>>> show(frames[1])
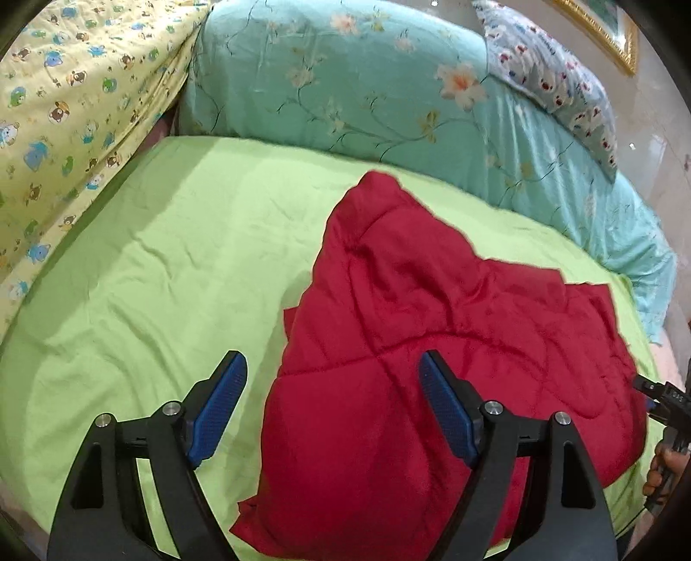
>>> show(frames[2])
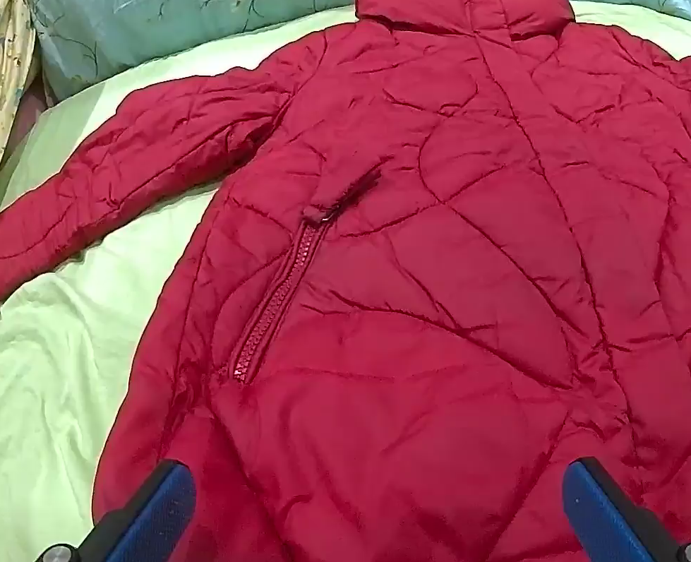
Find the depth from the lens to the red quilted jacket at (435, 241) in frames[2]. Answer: 234mm
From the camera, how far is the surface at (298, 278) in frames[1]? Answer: 301mm
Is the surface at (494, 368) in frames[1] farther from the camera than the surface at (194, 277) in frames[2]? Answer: no
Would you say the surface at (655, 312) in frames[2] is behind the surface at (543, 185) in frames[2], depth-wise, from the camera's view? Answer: no
